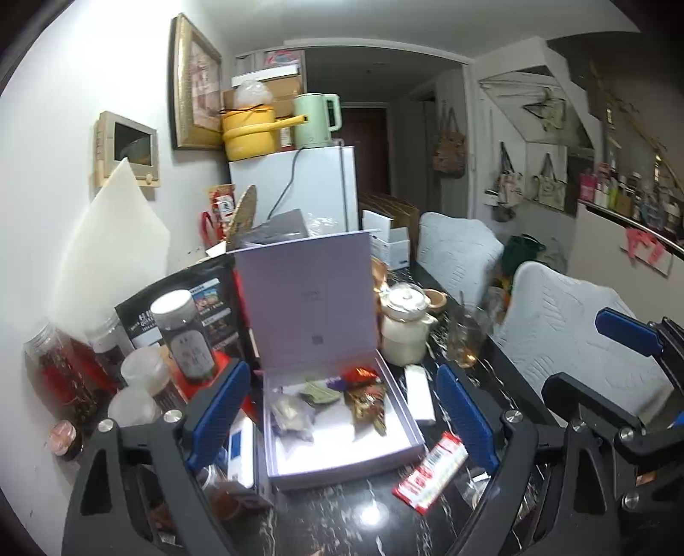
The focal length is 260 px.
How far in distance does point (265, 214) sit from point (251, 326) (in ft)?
2.351

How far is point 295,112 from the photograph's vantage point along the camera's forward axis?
0.899 m

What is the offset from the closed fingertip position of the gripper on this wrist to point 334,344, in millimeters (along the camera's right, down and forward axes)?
(-12, 67, 343)

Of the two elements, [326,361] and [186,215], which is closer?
[326,361]

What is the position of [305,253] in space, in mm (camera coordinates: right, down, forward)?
(-55, -57, 409)

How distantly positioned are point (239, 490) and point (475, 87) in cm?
239.5

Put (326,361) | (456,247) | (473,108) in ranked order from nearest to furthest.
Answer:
(326,361) → (456,247) → (473,108)

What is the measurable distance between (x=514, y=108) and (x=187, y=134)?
7.777 feet

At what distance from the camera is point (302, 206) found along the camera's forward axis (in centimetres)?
103.5

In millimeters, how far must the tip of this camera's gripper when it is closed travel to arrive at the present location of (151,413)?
210

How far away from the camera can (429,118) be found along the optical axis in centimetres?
250.5

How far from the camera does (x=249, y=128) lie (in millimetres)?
811

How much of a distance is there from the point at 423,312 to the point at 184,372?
0.406 m

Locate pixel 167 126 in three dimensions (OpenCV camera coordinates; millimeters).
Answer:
(-496, -465, 520)

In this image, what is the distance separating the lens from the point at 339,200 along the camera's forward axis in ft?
3.449

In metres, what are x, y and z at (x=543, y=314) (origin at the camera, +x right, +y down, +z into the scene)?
(0.441, 0.054, 0.447)

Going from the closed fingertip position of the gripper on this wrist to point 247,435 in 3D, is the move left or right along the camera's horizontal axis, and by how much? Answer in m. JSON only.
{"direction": "left", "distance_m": 0.127}

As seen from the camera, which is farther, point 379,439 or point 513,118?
point 513,118

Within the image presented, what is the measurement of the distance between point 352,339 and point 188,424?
1.383ft

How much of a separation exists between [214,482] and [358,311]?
0.354 metres

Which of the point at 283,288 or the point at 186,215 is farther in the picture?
the point at 186,215

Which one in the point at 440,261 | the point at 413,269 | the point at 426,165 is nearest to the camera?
the point at 440,261

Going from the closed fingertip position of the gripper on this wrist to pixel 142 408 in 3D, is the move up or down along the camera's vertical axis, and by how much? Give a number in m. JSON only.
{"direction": "down", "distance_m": 0.079}

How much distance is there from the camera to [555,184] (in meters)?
1.704

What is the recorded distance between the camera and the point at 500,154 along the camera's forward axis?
162.2 cm

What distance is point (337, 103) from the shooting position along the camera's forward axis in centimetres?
90.1

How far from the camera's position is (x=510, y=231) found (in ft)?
6.266
